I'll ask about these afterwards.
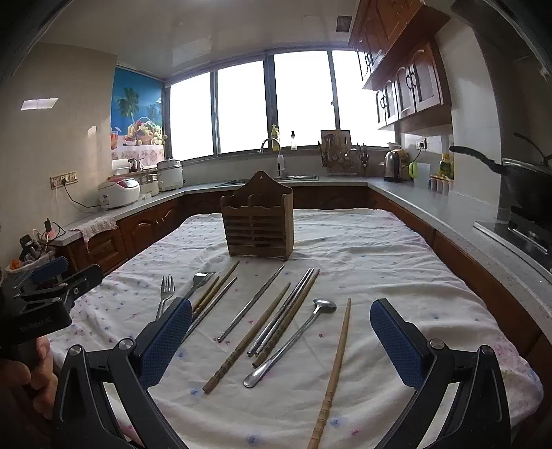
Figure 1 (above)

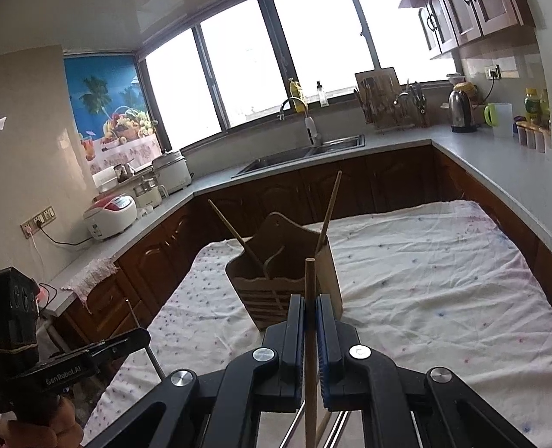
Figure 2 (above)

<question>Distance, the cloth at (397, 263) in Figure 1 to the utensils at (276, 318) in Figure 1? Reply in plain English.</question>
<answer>Close to 27.6 cm.</answer>
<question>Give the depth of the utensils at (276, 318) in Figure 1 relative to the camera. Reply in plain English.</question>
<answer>Close to 28.1 cm.</answer>
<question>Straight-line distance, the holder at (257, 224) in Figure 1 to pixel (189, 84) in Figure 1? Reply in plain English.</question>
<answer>Straight line: 258.3 cm.</answer>
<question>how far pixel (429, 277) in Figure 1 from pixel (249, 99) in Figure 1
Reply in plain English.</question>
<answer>My estimate is 234.2 cm.</answer>
